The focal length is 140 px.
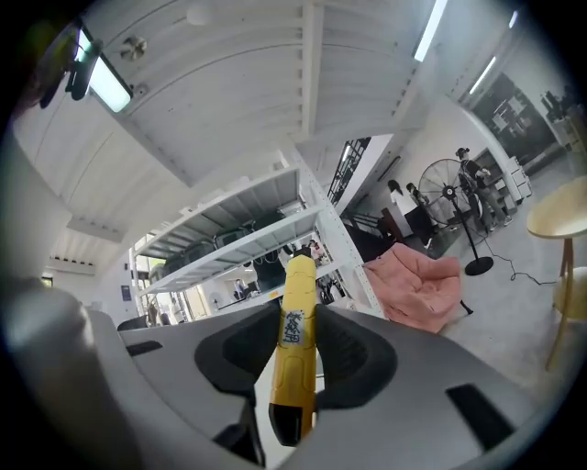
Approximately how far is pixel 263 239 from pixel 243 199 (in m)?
0.47

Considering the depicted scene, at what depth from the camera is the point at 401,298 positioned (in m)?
0.87

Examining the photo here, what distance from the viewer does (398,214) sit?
4.63 metres

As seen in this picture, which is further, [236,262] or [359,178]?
[359,178]

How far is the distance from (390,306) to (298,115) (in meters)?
2.64

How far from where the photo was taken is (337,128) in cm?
201.9

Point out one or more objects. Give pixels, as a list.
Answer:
- small white sticker [293, 327]
- yellow utility knife [295, 358]

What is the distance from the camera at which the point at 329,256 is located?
1.59 m

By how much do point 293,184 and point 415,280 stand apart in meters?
1.62

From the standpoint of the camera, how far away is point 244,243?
1014 millimetres

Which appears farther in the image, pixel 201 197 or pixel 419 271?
pixel 201 197

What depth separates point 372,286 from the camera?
1.20 m

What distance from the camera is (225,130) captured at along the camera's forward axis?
4.878ft

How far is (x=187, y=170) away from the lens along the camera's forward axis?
67.43 inches

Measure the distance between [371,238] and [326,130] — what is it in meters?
4.23

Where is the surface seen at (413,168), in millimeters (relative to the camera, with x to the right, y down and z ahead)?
(3596, -2133, 3247)

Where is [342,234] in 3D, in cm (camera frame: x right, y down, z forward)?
(35.3, -2.8, 101.1)

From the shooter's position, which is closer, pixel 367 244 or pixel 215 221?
pixel 215 221
